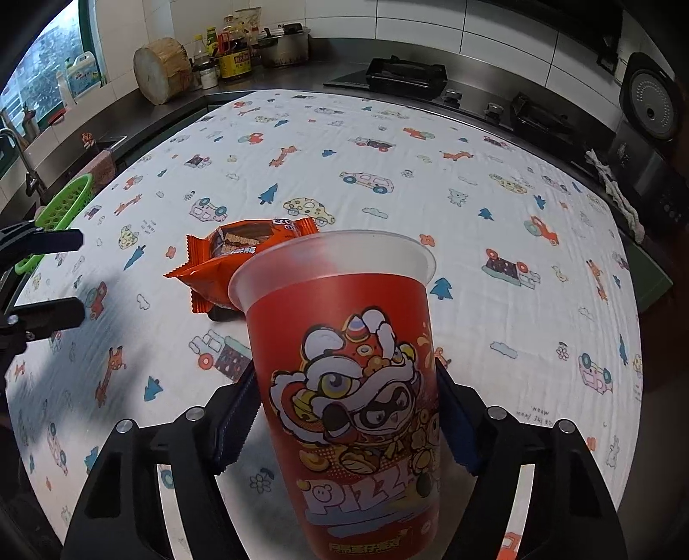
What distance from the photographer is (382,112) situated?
36.2 cm

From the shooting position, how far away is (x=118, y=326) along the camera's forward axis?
160 millimetres

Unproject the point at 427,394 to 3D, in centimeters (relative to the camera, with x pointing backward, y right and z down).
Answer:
(-8.0, 2.8, 3.3)

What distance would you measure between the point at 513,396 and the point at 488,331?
4.8 cm

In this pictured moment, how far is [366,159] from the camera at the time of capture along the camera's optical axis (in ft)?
0.874

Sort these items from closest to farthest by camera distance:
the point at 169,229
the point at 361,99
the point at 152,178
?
the point at 169,229
the point at 152,178
the point at 361,99

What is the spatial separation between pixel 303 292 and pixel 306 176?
0.209 metres

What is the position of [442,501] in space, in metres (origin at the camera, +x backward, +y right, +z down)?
(-0.103, 0.054, 0.113)

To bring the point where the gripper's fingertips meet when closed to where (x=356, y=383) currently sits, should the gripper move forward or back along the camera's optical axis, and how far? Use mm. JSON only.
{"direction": "back", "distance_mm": 59}

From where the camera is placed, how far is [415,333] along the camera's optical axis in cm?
8.3

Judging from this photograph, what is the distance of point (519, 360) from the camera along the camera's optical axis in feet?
0.473

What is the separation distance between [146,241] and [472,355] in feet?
0.988

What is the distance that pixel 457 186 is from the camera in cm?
24.3

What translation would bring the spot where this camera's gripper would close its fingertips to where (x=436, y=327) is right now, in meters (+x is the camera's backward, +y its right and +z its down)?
(-0.031, 0.057, -0.015)

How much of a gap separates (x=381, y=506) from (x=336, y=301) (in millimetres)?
65

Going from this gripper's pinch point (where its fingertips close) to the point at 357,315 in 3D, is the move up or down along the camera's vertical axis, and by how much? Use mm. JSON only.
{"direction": "up", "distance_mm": 30}

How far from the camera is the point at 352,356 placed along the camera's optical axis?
0.237 feet

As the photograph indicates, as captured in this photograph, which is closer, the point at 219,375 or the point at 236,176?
the point at 219,375

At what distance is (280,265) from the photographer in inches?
3.15

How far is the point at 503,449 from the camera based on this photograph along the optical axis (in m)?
0.054

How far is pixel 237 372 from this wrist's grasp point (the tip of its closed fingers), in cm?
6.8

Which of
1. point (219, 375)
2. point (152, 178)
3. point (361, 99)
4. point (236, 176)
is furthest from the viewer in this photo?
point (361, 99)

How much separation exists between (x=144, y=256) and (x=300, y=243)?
8.36 inches

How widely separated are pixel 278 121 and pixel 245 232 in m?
0.301

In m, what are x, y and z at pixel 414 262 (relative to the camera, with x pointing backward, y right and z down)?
(-0.089, 0.025, -0.011)

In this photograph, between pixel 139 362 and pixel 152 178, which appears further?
pixel 152 178

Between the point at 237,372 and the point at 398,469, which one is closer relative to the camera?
the point at 398,469
